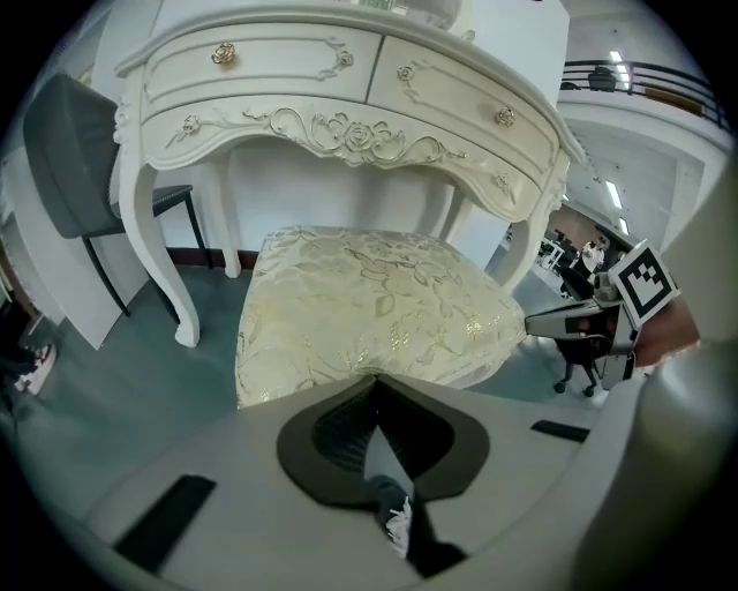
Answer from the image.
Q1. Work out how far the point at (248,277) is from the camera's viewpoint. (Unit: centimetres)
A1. 70.5 cm

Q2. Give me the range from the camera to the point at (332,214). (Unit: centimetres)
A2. 66.4 cm

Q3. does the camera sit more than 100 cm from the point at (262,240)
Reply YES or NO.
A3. NO

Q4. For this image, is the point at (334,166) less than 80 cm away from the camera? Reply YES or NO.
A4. YES

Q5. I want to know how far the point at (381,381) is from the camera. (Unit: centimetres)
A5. 9.5 cm

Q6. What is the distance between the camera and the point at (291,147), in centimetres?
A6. 47.1 cm

